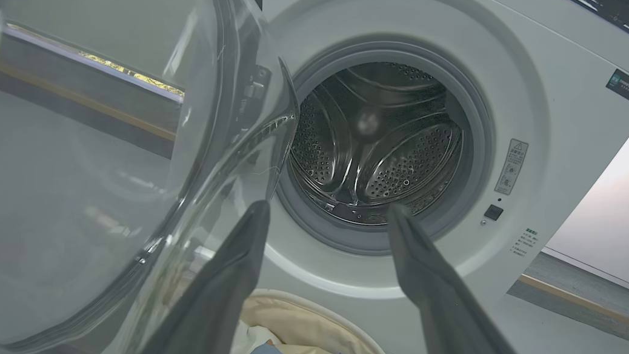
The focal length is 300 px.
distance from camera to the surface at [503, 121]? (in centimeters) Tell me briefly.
Somewhere near 39.1 centimetres.
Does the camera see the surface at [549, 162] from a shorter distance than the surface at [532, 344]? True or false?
True
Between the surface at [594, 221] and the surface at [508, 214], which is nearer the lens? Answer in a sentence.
That's the surface at [508, 214].
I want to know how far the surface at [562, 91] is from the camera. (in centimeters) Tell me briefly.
Somewhere near 35.1 centimetres.
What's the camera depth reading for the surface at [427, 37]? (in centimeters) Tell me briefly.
Somewhere near 36.7 centimetres.
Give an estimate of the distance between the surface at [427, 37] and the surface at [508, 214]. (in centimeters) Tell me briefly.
Approximately 29.0 centimetres.
